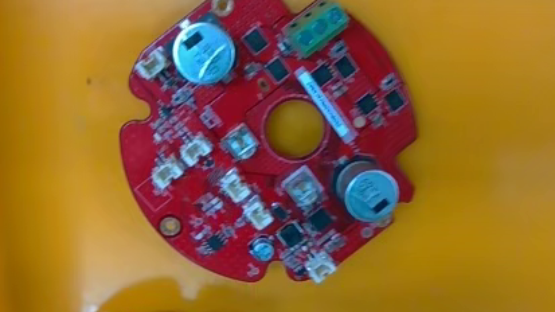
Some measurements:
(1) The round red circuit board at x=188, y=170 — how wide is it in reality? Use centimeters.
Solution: about 9.0 centimeters
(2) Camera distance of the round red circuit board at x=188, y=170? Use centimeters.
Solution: about 16.3 centimeters
